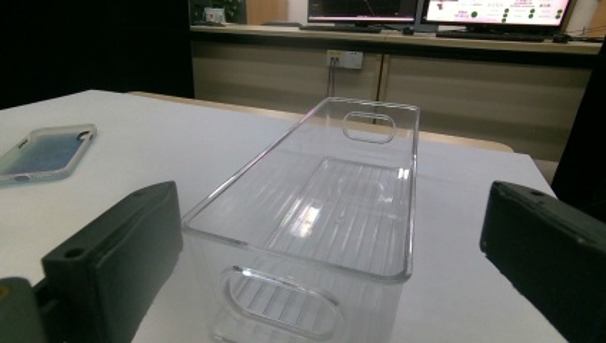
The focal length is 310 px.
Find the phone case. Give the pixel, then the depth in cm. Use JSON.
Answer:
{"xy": [46, 150], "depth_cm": 37.2}

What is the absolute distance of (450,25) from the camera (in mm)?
1539

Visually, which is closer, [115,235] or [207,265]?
[115,235]

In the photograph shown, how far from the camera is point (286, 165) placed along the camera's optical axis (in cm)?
24.8

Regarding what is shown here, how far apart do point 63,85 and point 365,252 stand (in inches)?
50.53

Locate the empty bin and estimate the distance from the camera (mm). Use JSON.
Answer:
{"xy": [322, 207], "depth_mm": 281}

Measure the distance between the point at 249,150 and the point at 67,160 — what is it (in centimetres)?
20.4

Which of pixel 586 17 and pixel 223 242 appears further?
pixel 586 17

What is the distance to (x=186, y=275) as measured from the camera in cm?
20.7

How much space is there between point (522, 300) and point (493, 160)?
0.757ft

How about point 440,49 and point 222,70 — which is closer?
point 440,49

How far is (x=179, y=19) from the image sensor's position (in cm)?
126.8

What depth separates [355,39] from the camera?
4.118 feet

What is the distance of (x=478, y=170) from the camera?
354mm

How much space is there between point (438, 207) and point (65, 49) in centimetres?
133.1

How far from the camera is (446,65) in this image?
1.368m

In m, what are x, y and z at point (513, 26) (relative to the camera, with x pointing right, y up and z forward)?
(0.987, 0.675, 1.439)

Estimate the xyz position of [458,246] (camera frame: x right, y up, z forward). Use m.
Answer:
(0.119, -0.058, 0.236)

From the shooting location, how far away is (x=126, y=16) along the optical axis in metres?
1.314
